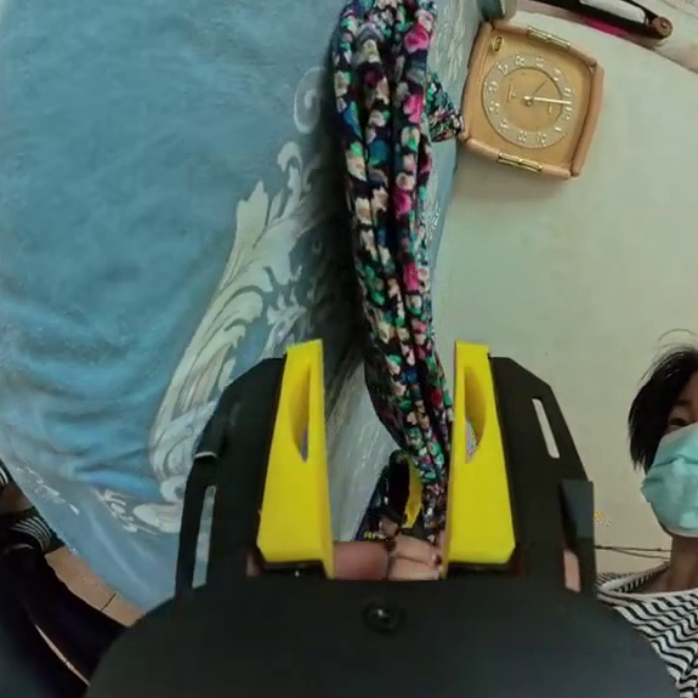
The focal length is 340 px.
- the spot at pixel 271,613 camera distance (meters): 0.046
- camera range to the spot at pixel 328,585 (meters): 0.050
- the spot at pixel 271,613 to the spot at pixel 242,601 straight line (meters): 0.006
